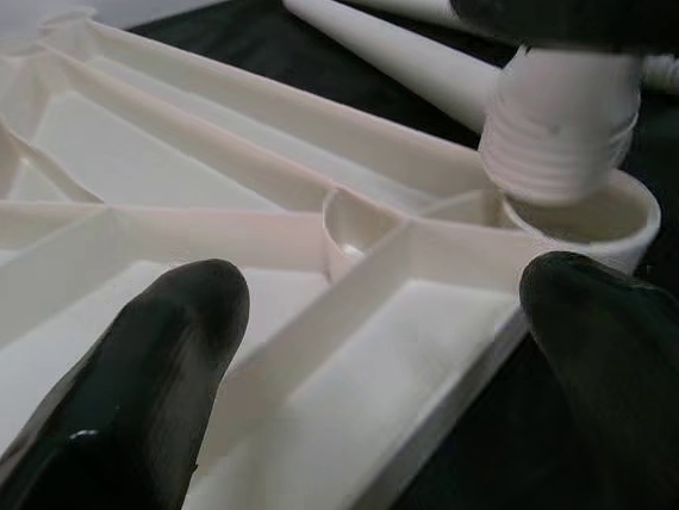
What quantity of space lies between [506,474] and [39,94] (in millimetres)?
370

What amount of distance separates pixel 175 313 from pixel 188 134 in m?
0.219

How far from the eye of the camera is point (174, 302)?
75 millimetres

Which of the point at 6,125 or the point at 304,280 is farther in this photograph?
the point at 6,125

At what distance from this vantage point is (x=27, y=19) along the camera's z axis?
0.405m

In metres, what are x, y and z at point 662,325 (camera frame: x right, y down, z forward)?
(0.045, 0.010, 0.066)

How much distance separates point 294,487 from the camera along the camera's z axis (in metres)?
0.118

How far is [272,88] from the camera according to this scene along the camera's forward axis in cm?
26.7

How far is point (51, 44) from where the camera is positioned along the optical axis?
1.229 ft

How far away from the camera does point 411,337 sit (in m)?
0.147

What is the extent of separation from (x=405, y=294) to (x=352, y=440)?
5.2cm

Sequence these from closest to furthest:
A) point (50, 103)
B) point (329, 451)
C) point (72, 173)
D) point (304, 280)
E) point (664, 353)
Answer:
point (664, 353)
point (329, 451)
point (304, 280)
point (72, 173)
point (50, 103)

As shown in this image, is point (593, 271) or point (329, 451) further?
point (329, 451)

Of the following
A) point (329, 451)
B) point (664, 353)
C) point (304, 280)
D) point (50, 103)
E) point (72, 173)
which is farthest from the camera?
point (50, 103)

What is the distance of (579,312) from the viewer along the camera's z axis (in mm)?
82

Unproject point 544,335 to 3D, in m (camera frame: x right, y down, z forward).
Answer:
(0.040, 0.016, 0.093)

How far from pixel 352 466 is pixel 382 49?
27.5 centimetres

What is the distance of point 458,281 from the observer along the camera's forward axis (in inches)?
6.25

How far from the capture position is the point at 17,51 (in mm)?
369

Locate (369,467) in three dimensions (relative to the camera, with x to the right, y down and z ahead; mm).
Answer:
(7, 52, 119)

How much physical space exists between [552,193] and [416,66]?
0.168m

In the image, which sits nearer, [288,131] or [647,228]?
[647,228]

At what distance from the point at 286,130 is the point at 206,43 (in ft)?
0.691
